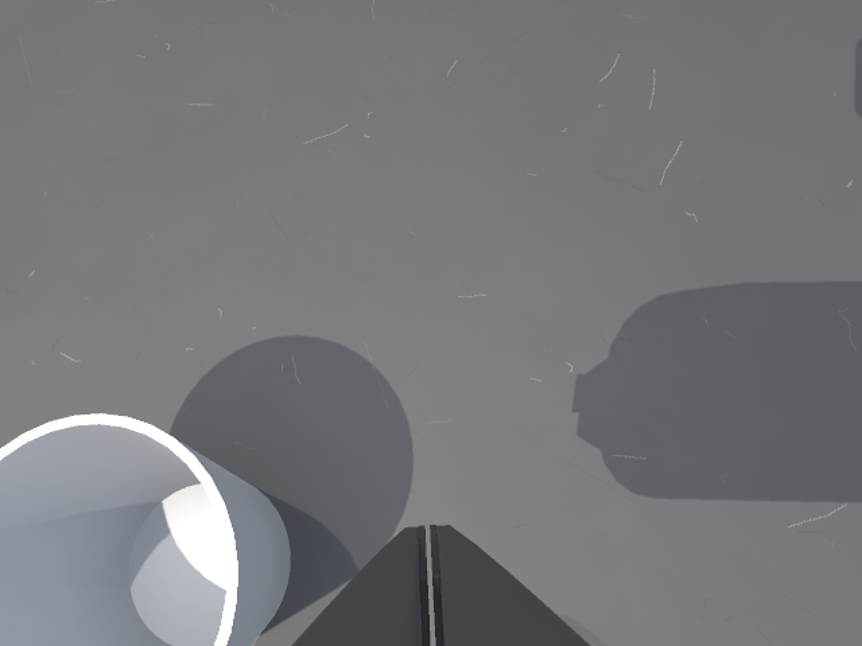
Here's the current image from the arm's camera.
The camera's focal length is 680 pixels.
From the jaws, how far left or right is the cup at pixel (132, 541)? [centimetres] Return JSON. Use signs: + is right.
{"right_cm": -10.8}
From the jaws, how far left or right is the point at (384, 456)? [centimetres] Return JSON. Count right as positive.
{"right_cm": -1.4}
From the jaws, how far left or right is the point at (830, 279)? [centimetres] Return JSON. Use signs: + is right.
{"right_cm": 14.8}
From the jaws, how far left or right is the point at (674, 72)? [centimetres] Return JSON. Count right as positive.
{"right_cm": 10.3}
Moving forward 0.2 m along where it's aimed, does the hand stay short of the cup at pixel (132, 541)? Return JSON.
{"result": false}
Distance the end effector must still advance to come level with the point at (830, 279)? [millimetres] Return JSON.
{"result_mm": 102}
